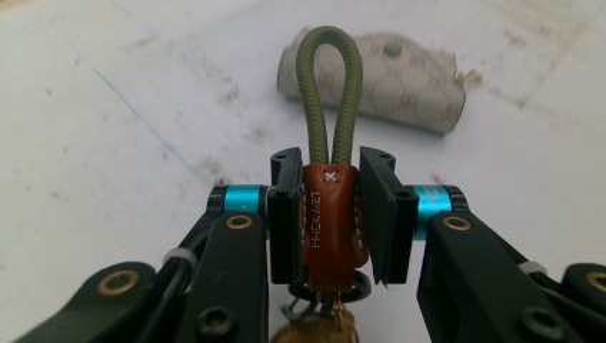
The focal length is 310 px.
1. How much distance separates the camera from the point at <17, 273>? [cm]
14.1 centimeters
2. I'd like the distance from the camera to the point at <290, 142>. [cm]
18.5 centimeters
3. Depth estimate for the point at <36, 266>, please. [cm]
14.3 centimeters
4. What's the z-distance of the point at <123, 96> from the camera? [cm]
20.7 centimeters
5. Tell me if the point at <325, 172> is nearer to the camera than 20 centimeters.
Yes
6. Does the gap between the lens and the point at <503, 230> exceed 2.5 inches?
Yes
